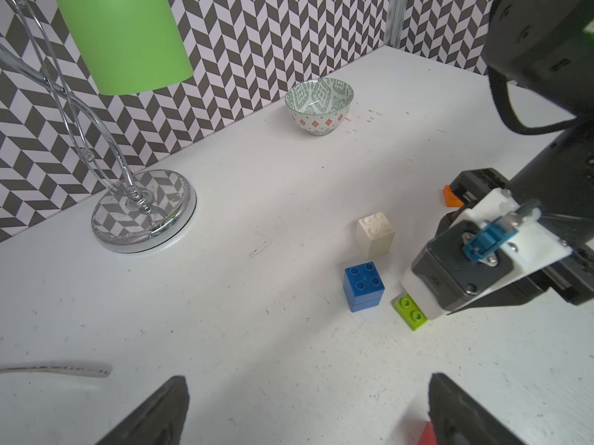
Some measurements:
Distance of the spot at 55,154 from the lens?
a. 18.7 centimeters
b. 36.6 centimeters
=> b.
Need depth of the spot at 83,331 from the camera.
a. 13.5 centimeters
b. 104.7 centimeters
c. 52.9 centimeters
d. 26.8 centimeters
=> d.
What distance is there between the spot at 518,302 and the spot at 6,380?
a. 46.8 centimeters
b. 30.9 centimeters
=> a.
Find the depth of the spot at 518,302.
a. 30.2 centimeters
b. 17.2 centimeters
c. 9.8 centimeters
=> b.
